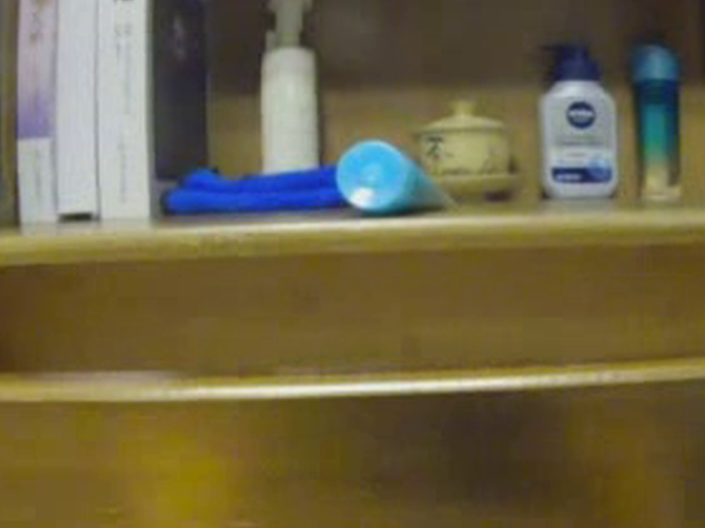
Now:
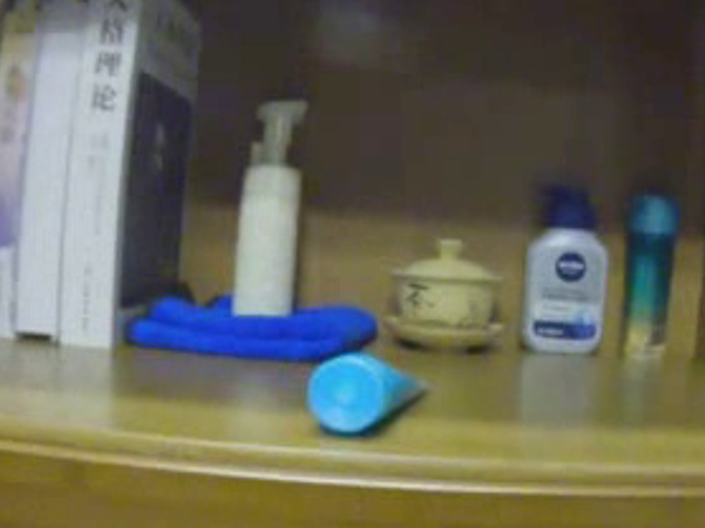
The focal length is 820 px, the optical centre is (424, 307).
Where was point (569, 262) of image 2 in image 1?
[579, 111]
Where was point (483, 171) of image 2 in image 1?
[487, 38]
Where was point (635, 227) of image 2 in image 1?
[638, 76]
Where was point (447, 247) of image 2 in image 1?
[461, 106]
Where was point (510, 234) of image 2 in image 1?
[520, 91]
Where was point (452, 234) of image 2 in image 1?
[464, 96]
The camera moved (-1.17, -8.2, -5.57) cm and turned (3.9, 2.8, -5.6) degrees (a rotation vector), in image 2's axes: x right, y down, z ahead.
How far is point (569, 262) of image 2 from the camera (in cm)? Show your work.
Match in image 1: (579, 111)
Lens distortion: too large to triangulate
Depth ≈ 67.6 cm
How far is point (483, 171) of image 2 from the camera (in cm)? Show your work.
Match in image 1: (487, 38)
Lens distortion: too large to triangulate
Depth ≈ 70.3 cm
